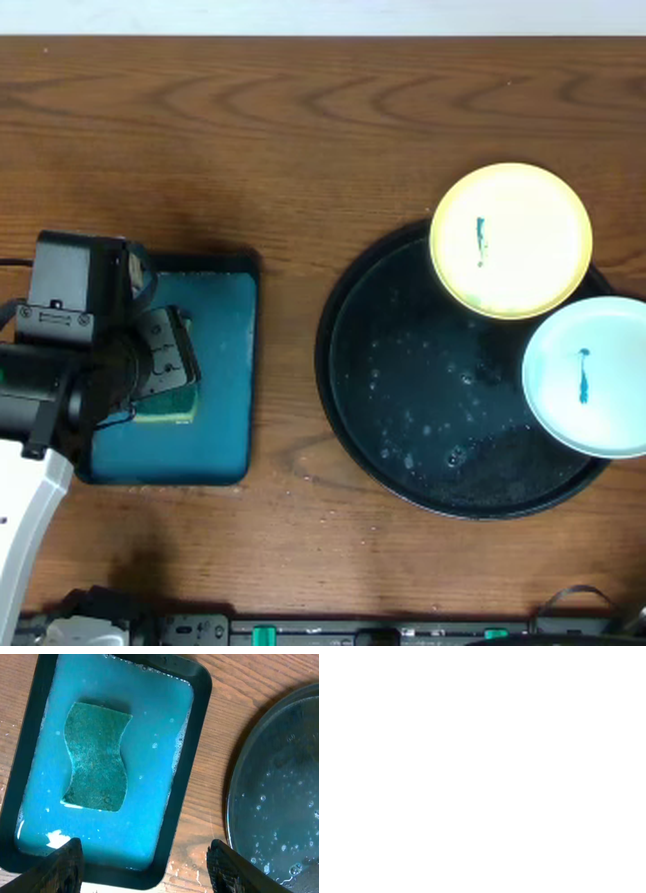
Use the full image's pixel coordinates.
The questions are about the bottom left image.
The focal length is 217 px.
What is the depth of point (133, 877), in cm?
27.6
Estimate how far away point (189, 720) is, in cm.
28.4
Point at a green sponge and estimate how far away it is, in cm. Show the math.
Location: (96, 756)
Opposite edges: (91, 808), (99, 706)
Size in the image = sqrt((99 - 91)^2 + (808 - 706)^2) = 102 px
True size: about 11.4 cm
Depth = focal length * true size / size in the image = 217 * 11.4 / 102 = 24.3 cm
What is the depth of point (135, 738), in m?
0.27
